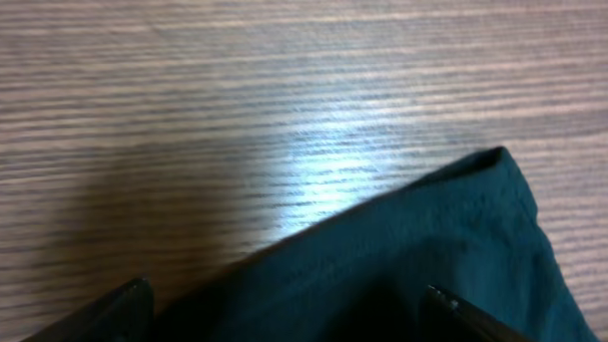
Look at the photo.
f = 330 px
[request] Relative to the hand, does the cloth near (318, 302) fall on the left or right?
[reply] Right
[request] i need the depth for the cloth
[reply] 12 cm
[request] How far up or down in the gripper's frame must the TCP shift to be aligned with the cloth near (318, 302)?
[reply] Down: 2 cm
